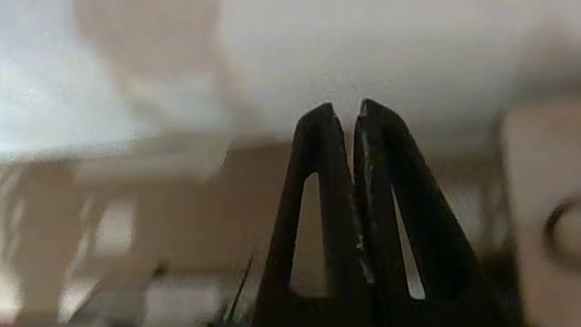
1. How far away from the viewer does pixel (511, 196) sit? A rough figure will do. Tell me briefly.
The depth of pixel (511, 196) is 51 centimeters.
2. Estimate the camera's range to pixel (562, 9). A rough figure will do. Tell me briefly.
From the viewpoint of this photo, pixel (562, 9) is 47 centimeters away.
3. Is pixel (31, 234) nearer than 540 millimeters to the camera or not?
No
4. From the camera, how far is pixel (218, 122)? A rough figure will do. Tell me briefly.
The estimated depth of pixel (218, 122) from the camera is 65 centimeters.
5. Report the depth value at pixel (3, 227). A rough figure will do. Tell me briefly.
Pixel (3, 227) appears at a camera distance of 124 centimeters.
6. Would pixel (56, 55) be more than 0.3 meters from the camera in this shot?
Yes
